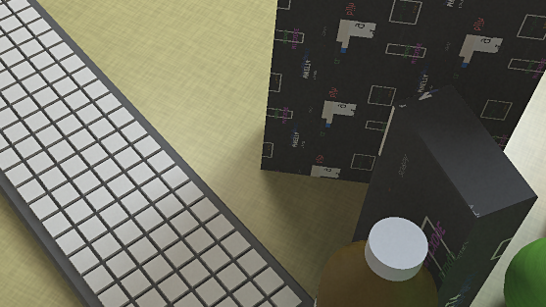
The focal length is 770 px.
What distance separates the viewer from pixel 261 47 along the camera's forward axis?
2.347 feet

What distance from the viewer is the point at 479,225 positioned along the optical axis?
40.8 centimetres

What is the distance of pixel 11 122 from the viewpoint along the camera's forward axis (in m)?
0.622

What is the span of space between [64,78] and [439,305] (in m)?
0.365

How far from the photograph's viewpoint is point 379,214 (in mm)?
511

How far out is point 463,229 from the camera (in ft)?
1.365

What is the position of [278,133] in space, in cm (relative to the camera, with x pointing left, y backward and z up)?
(-0.4, -59.2, 1.5)

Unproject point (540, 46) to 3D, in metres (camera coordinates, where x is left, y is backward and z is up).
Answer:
(-0.169, -0.492, 0.068)

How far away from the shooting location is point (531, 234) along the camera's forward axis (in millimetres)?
615

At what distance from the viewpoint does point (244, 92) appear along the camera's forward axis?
681mm

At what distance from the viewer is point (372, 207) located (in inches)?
20.39

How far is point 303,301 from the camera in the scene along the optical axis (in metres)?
0.550

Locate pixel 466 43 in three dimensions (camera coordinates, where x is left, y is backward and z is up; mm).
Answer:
(-124, -497, 71)
